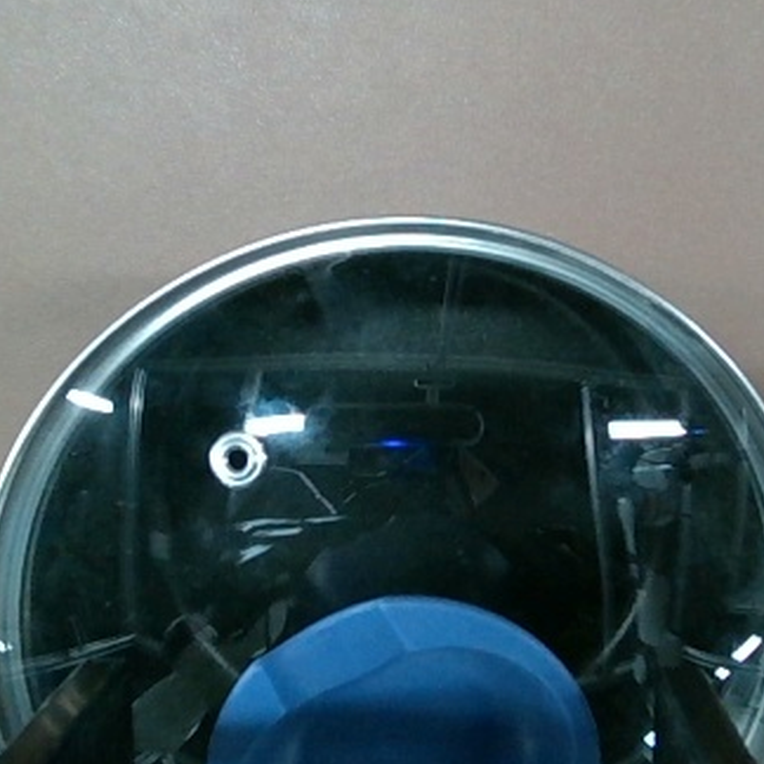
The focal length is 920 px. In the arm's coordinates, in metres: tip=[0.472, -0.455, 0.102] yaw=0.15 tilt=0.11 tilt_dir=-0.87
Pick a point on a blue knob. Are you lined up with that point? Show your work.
Blue knob: pixel (397, 753)
Where the gripper would land: (395, 685)
Error right in the picture ≈ 0.001 m
Error up in the picture ≈ 0.004 m
Picture right, in the arm's axes = (cos(yaw), sin(yaw)) = (cos(0.15), sin(0.15)) = (0.989, 0.149)
Picture up, in the arm's axes = (-sin(yaw), cos(yaw)) = (-0.149, 0.989)
Move = error right × picture right + error up × picture up = 0.001 × (0.989, 0.149) + 0.004 × (-0.149, 0.989) = (0.000, 0.004) m
Target = tip + move = (0.472, -0.455) + (0.000, 0.004) = (0.472, -0.451) m
Length of the move = √(0.000² + 0.004²) = 0.004 m
Lined up (within 0.02 m)? 0.004 < 0.02, so yes
